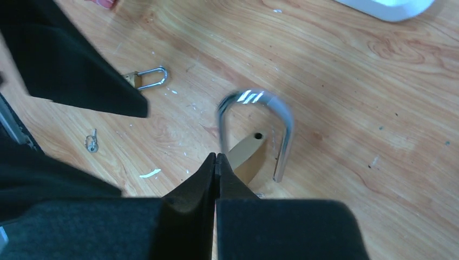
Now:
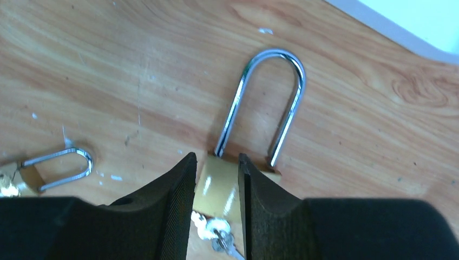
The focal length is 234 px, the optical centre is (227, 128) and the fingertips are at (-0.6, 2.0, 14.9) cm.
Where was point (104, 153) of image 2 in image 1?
[174, 75]
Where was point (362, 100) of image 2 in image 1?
[341, 54]
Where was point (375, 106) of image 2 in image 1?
[353, 59]
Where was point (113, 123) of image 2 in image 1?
[185, 59]
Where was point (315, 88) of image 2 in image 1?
[304, 44]
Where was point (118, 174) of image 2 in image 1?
[176, 89]
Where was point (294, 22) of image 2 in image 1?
[295, 5]
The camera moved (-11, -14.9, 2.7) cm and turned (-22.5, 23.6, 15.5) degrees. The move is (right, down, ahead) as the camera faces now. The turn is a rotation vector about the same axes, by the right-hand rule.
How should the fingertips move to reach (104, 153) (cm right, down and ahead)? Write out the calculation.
Match in image 1: (174, 75)
Lens distortion: small
Corrected for the turn = (174, 75) rotated by (22.5, -23.6, -15.5) degrees = (-8, -25)
Shift in y = -25 - 153 = -178 px
Pixels from centre = -25 - 128 = -153 px
Depth = (focal length · move down - pixels from centre · move ahead) / shift = (234 · (-14.9) - (-153) · 2.7) / (-178) = (-3486.6 - (-413.1)) / (-178) = -3073.5 / (-178) = 17.3 cm
Right of the camera = (x - centre x) · depth / focal length = (104 - 227) · 17.3 / 234 = -9.1 cm
Down from the camera = (y - centre y) · depth / focal length = (153 - 128) · 17.3 / 234 = 1.8 cm
From the fingertips = (right, down, depth) - fingertips = (-9.1, 1.8, 17.3) - (-0.6, 2.0, 14.9) = (-8.5, -0.2, 2.4) cm
Between the fingers? no
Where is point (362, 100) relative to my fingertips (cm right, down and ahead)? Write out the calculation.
Match in image 1: (341, 54)
Lens distortion: small
Corrected for the turn = (341, 54) rotated by (22.5, -23.6, -15.5) degrees = (210, -75)
Shift in y = -75 - 100 = -175 px
Pixels from centre = -75 - 128 = -203 px
Depth = (focal length · move down - pixels from centre · move ahead) / shift = (234 · (-14.9) - (-203) · 2.7) / (-175) = (-3486.6 - (-548.1)) / (-175) = -2938.5 / (-175) = 16.8 cm
Right of the camera = (x - centre x) · depth / focal length = (362 - 227) · 16.8 / 234 = 9.7 cm
Down from the camera = (y - centre y) · depth / focal length = (100 - 128) · 16.8 / 234 = -2.0 cm
From the fingertips = (right, down, depth) - fingertips = (9.7, -2.0, 16.8) - (-0.6, 2.0, 14.9) = (10.3, -4.0, 1.9) cm
Between the fingers? no
